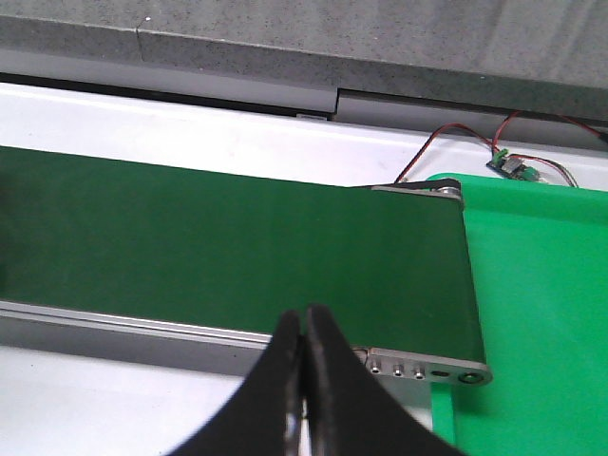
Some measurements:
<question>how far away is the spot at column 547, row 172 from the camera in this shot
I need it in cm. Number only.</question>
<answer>53</answer>
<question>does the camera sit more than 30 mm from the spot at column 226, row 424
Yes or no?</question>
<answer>Yes</answer>
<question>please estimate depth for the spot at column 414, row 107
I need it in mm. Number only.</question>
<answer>552</answer>
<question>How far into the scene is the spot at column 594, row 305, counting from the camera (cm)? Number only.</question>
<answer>41</answer>
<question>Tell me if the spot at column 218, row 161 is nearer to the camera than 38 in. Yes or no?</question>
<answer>Yes</answer>
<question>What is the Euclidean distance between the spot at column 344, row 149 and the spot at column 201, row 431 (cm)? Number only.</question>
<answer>49</answer>
